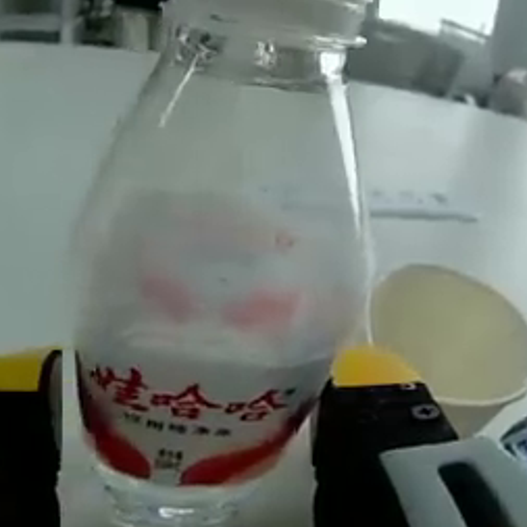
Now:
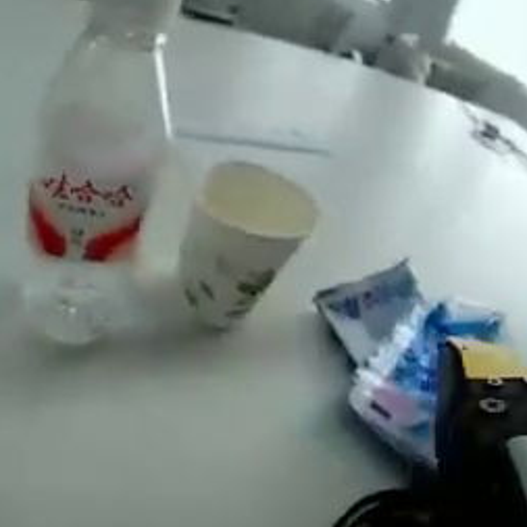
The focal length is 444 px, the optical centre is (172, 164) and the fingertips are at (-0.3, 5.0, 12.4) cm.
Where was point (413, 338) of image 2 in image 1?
out of view
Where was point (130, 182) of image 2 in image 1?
[282, 377]
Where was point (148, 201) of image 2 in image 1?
[316, 390]
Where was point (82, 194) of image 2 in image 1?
[178, 406]
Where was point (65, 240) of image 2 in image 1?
[147, 461]
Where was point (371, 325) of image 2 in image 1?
out of view
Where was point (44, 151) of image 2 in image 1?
[93, 306]
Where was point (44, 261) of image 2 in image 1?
[113, 471]
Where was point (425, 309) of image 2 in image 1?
out of view
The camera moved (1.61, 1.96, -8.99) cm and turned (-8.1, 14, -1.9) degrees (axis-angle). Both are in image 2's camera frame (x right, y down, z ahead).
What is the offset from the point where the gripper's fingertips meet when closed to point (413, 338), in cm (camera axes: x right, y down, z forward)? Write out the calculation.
Same point in image 1: out of view, so can't triangulate
Depth by eye ≈ 24.3 cm
Right of the camera ≈ 15.7 cm
Down from the camera ≈ 11.4 cm
From the fingertips = (right, down, depth) - fingertips = (15.7, 11.4, 24.3) - (-0.3, 5.0, 12.4) = (16.0, 6.4, 11.9) cm
If I closed now, would that point be between the fingertips? no
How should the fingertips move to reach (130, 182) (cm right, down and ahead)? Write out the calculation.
Same point in image 1: (282, 377)
Lens distortion: too large to triangulate
Depth by eye ≈ 16.5 cm
Right of the camera = (x - centre x) · depth / focal length = (130 - 172) · 16.5 / 444 = -1.6 cm
Down from the camera = (y - centre y) · depth / focal length = (182 - 164) · 16.5 / 444 = 0.7 cm
From the fingertips = (right, down, depth) - fingertips = (-1.6, 0.7, 16.5) - (-0.3, 5.0, 12.4) = (-1.3, -4.3, 4.1) cm
If I closed now, would that point be between the fingertips? no
